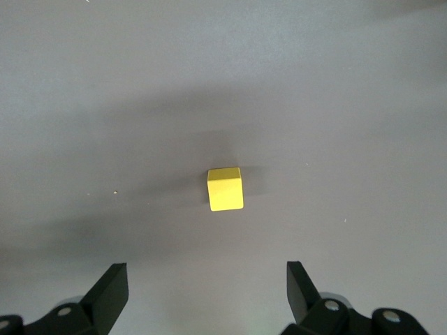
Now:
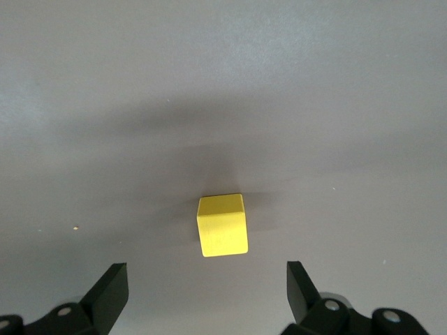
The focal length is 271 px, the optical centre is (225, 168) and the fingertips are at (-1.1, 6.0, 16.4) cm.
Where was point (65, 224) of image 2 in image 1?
[107, 189]
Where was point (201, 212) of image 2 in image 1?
[210, 178]
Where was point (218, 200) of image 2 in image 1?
[221, 170]
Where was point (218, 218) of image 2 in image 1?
[222, 182]
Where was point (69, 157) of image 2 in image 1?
[109, 137]
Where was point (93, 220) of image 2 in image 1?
[128, 186]
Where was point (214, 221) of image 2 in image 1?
[219, 185]
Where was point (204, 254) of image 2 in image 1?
[211, 209]
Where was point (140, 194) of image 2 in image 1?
[163, 166]
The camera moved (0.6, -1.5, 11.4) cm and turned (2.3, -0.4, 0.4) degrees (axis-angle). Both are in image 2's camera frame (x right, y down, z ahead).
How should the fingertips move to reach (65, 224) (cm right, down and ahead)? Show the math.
Same point in image 1: (107, 189)
Lens distortion: small
Corrected for the turn = (107, 189) rotated by (-2.3, 0.4, -0.4) degrees = (109, 201)
Shift in x = 109 − 65 = 44 px
Pixels from centre = 109 − 225 = -116 px
Depth = (focal length × move right − pixels from centre × move ahead) / shift = (271 × 0.6 − (-116) × 11.4) / 44 = (162.6 − (-1322.4)) / 44 = 1485 / 44 = 33.8 cm
Right of the camera ≈ -20.1 cm
Down from the camera ≈ 7.0 cm
Offset = (right, down, depth) − fingertips = (-20.1, 7.0, 33.8) − (-1.1, 6.0, 16.4) = (-19.0, 1.0, 17.4) cm
Between the fingers? no
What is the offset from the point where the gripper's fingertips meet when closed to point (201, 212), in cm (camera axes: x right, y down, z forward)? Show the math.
Same point in image 1: (210, 178)
Lens distortion: small
Corrected for the turn = (210, 178) rotated by (-2.3, 0.4, -0.4) degrees = (212, 189)
Shift in y = 189 − 212 = -23 px
Pixels from centre = 189 − 168 = 21 px
Depth = (focal length × move down − pixels from centre × move ahead) / shift = (271 × (-1.5) − 21 × 11.4) / (-23) = (-406.5 − 239.4) / (-23) = -645.9 / (-23) = 28.1 cm
Right of the camera = (x − centre x) × depth / focal length = (201 − 225) × 28.1 / 271 = -2.5 cm
Down from the camera = (y − centre y) × depth / focal length = (212 − 168) × 28.1 / 271 = 4.6 cm
Offset = (right, down, depth) − fingertips = (-2.5, 4.6, 28.1) − (-1.1, 6.0, 16.4) = (-1.4, -1.4, 11.7) cm
Between the fingers? no
